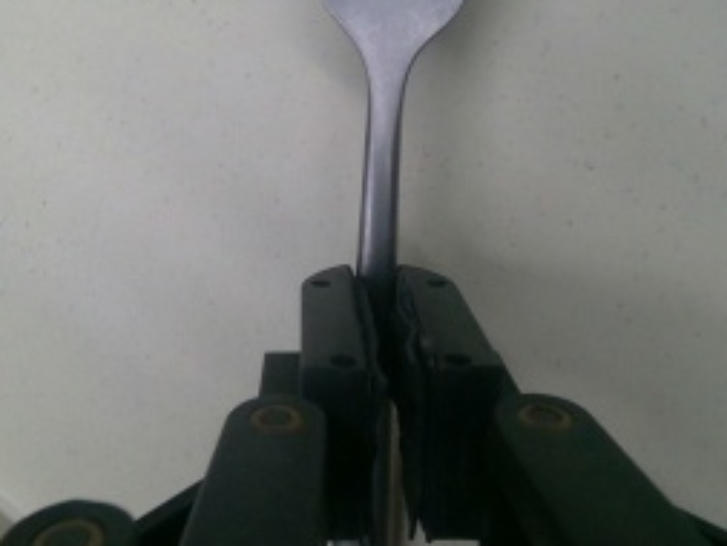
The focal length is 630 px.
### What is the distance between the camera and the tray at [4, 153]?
135mm

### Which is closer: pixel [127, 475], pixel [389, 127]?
pixel [389, 127]

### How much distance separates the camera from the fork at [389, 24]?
80mm

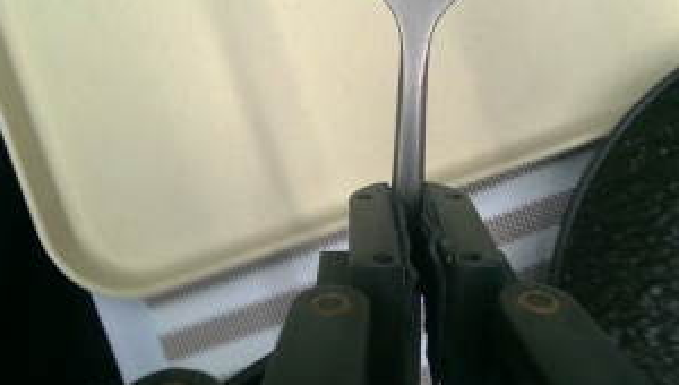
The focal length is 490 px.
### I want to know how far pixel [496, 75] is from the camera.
187mm

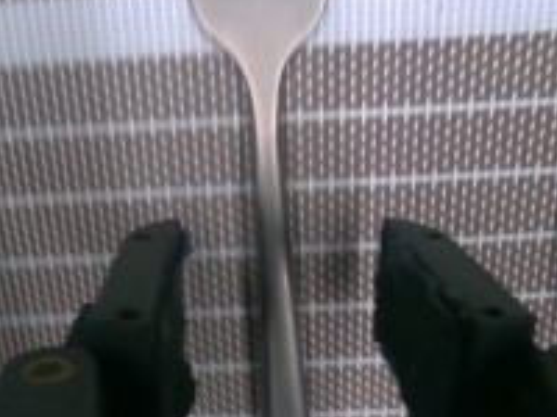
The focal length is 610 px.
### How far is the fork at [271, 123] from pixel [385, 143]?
22mm

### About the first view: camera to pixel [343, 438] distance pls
74mm

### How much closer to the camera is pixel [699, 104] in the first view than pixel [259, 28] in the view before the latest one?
90mm

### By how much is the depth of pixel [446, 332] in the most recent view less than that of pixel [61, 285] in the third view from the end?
66mm

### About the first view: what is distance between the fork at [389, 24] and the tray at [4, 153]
101mm

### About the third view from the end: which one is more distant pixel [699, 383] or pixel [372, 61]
pixel [699, 383]

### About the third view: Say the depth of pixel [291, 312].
120mm

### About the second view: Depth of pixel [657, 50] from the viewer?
181mm

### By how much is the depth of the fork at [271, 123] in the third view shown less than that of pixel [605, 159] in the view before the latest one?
53mm

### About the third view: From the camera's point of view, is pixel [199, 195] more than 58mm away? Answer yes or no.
yes

